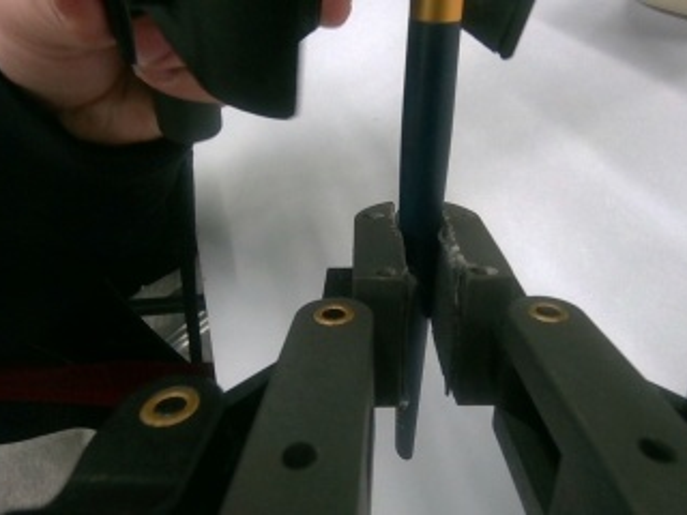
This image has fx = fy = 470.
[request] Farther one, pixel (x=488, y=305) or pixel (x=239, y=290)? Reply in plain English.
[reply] My answer is pixel (x=239, y=290).
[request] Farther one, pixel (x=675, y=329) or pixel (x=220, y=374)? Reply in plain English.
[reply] My answer is pixel (x=220, y=374).
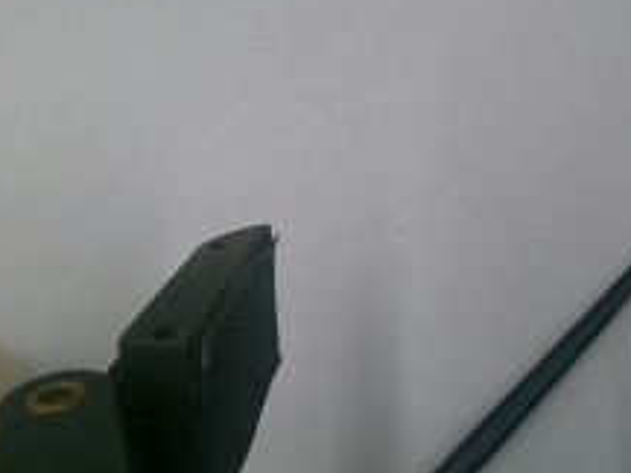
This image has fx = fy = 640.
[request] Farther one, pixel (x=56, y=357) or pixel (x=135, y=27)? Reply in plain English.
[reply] My answer is pixel (x=135, y=27).
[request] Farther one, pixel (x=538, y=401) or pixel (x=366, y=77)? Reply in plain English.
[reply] My answer is pixel (x=366, y=77).
